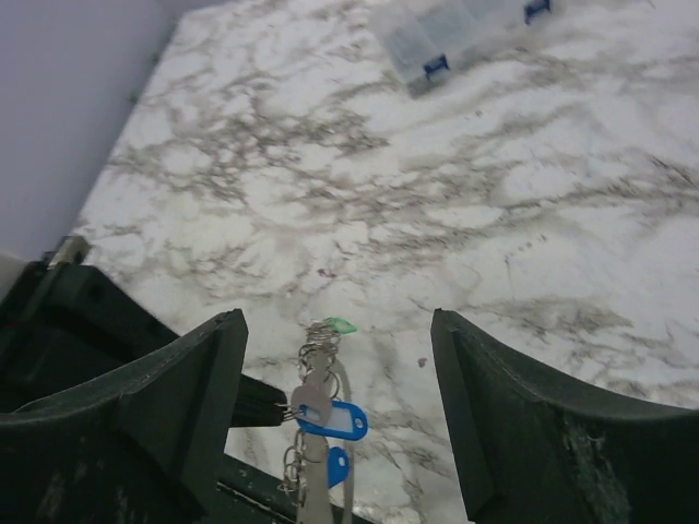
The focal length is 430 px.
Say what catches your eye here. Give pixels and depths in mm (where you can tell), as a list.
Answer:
- green key (342, 325)
- blue key (338, 418): 244 mm

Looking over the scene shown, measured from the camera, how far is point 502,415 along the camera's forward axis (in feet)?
0.258

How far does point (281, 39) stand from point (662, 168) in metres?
0.567

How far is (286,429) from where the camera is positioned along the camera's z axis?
16.52 inches

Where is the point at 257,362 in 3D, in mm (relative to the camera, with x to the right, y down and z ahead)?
(-104, 106, 463)

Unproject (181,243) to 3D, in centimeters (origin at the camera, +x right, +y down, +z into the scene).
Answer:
(-23.6, -2.9, 58.9)

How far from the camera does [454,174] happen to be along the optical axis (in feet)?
1.480

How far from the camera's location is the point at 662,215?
1.156 feet

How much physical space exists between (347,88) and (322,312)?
309 millimetres

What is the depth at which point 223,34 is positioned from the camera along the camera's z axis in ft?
2.503

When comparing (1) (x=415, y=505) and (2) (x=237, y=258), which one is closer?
(1) (x=415, y=505)

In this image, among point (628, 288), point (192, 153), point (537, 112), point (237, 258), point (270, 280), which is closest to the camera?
point (628, 288)

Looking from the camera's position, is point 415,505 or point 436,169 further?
point 436,169

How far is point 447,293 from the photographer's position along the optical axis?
0.405m

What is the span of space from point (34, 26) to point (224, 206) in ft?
1.581

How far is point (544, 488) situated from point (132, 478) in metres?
0.068

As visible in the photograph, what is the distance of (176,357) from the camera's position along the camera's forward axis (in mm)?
99

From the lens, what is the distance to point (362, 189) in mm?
494
